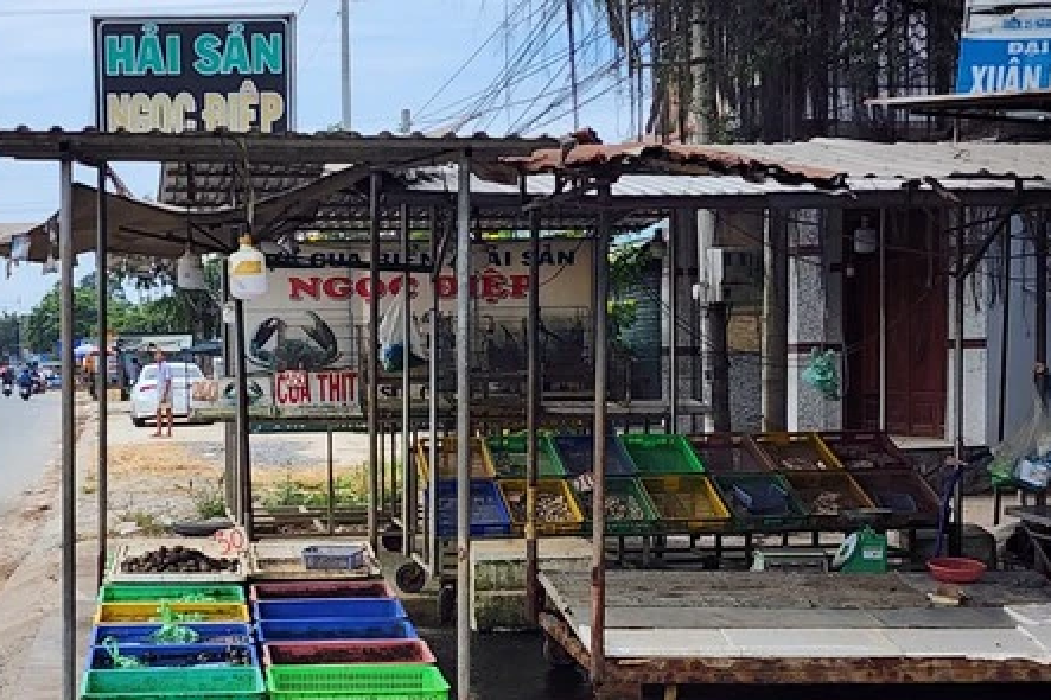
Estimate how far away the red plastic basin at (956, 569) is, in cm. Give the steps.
Edges: (928, 569), (986, 571)
Real size ≈ 29.9 cm
Apparent size = √((986 - 928)² + (571 - 569)²) = 58 px
Focal length ≈ 1490 px
Depth = focal length · real size / apparent size = 1490 · 29.9 / 58 = 768.1 cm
